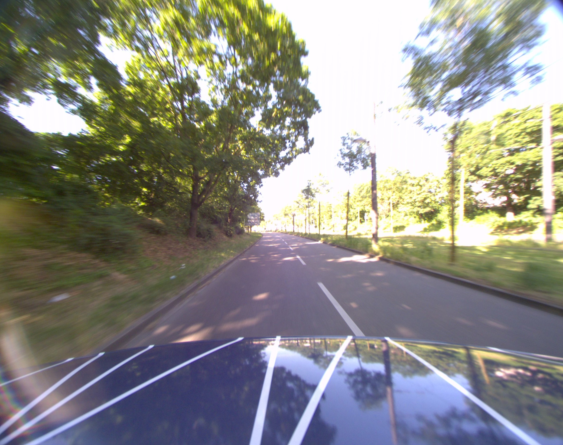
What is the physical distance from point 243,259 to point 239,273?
12.7 ft

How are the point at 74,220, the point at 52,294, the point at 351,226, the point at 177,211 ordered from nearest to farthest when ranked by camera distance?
the point at 52,294, the point at 74,220, the point at 177,211, the point at 351,226

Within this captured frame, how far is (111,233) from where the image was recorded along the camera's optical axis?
496 centimetres

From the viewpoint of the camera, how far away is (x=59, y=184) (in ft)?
24.3

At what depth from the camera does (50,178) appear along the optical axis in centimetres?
591

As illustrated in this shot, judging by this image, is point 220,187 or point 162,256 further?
point 220,187

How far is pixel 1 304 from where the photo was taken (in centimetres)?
298

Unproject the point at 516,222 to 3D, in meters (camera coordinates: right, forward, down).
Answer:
(25.07, 22.87, -0.01)

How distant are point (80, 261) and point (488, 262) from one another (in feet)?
40.5

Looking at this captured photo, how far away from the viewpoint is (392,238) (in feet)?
75.6

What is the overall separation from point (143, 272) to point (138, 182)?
896 cm

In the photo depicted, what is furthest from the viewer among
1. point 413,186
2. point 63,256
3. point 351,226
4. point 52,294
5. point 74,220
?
point 351,226

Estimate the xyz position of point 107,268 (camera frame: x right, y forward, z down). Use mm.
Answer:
(-4217, 5027, 1111)

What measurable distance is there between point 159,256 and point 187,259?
1.23 metres

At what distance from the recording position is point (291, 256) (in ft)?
40.2

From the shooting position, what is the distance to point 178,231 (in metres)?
11.2

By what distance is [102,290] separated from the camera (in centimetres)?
430

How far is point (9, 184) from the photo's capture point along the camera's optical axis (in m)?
4.88

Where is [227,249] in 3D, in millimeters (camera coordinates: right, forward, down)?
(-3481, 13433, 1724)

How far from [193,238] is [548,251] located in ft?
58.1

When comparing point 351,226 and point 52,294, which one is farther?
point 351,226

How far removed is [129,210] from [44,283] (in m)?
5.98
